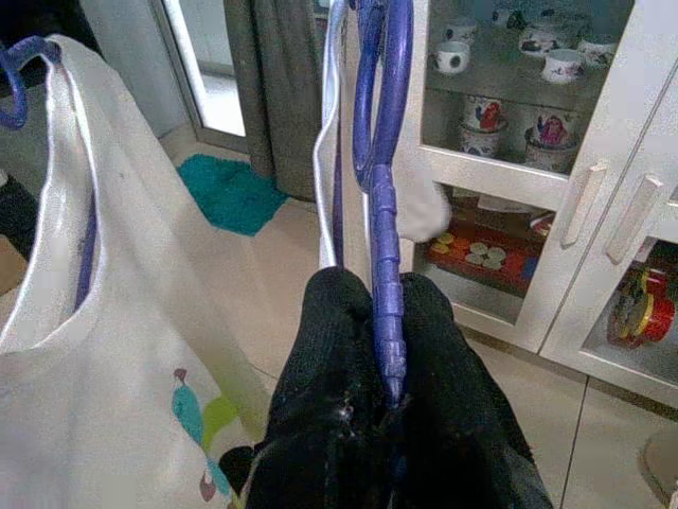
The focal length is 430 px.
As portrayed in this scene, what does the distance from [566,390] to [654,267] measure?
0.29 meters

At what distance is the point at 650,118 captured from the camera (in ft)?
1.72

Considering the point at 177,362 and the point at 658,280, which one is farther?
the point at 658,280

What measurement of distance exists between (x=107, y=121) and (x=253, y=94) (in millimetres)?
937

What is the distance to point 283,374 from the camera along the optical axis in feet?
0.22

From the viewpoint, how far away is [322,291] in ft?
0.26

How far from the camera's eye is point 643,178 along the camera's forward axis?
1.868 ft

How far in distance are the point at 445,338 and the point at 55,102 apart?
0.863 feet

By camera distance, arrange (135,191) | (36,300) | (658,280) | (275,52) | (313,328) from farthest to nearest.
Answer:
(275,52), (658,280), (135,191), (36,300), (313,328)

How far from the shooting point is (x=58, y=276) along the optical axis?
212mm

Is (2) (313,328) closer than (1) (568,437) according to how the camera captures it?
Yes

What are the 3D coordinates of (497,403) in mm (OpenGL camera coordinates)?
(24, -23, -65)

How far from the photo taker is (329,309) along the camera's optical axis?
74 mm

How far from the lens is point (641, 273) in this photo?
0.76 m

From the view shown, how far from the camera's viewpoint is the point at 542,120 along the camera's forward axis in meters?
0.66

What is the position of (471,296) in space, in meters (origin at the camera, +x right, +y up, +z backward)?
(0.294, -0.095, -0.931)

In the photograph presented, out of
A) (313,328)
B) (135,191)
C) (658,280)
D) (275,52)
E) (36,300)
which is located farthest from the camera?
(275,52)

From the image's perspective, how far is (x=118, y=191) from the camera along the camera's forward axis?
0.873ft

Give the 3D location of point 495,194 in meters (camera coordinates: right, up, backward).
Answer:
(0.263, 0.096, -0.709)

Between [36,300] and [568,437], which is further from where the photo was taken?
[568,437]

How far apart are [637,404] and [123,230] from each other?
96.9cm

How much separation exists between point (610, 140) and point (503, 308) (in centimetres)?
42.9

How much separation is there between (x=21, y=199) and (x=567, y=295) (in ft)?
2.59
